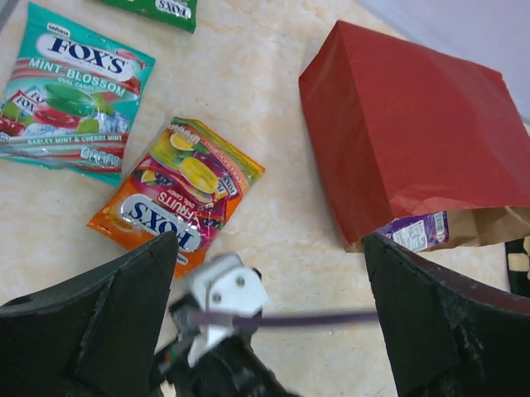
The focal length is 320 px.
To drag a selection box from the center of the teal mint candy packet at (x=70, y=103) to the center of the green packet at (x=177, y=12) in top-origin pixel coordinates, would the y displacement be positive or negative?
Negative
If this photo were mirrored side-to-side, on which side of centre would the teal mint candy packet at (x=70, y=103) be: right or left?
Right
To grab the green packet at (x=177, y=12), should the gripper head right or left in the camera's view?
Left
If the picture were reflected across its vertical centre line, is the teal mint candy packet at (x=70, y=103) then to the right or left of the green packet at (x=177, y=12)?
Right
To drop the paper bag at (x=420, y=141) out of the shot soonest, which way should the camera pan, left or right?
Left
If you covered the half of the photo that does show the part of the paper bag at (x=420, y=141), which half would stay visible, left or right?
Left
